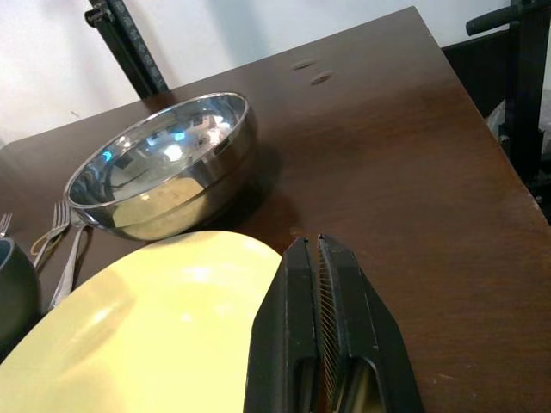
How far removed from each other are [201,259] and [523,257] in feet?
0.58

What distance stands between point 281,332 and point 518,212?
0.17 m

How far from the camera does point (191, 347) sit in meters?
0.19

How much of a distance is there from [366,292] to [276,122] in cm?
32.9

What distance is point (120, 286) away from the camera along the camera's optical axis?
241 millimetres

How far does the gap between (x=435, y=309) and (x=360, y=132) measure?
18.7 cm

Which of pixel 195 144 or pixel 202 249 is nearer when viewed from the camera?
pixel 202 249

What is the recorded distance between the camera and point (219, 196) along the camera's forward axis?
24.0cm

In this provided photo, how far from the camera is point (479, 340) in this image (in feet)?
0.46

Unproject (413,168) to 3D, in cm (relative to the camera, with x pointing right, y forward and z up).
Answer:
(9.5, 24.1, 2.3)

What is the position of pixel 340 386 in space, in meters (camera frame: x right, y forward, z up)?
(0.012, 0.065, -0.034)

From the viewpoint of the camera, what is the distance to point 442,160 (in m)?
0.24

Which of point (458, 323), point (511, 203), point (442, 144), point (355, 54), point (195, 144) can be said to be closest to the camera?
point (458, 323)

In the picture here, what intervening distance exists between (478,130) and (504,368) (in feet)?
0.57

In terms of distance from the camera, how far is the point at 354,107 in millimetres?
349

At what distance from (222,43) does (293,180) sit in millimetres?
821

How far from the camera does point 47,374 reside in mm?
207

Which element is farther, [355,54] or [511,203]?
[355,54]

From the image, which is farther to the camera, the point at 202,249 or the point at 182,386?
the point at 202,249

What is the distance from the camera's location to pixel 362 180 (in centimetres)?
25.1

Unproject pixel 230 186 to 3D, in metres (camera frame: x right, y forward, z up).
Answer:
(-0.031, 0.241, 0.011)

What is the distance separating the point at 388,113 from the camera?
12.41 inches

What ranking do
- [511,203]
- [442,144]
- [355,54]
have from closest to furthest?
[511,203], [442,144], [355,54]
